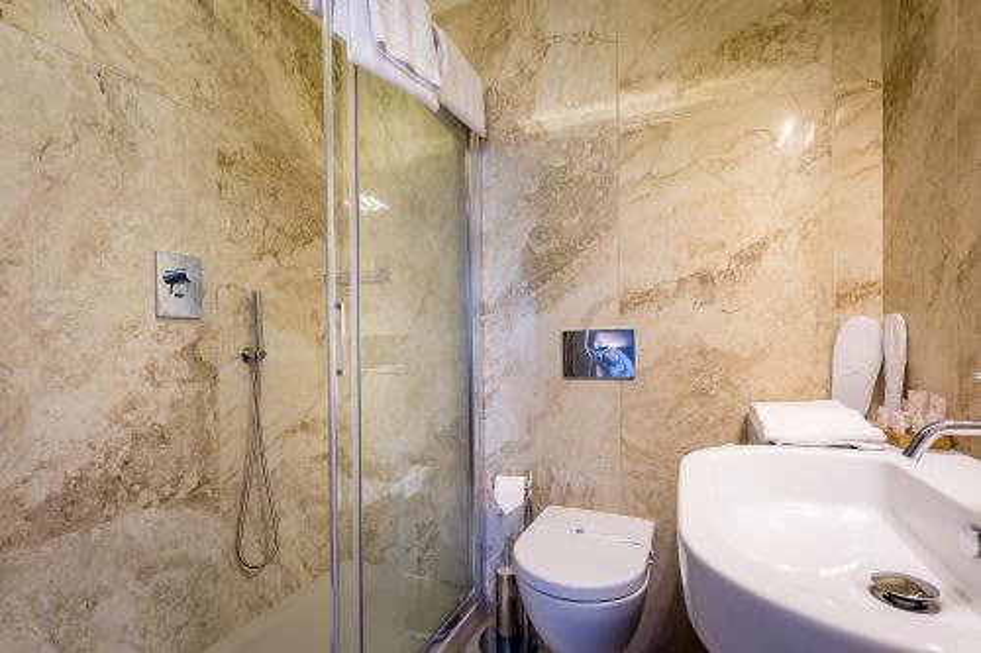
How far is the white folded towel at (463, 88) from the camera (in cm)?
164.8
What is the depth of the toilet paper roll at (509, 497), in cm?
170.8
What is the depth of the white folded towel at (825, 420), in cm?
121.2
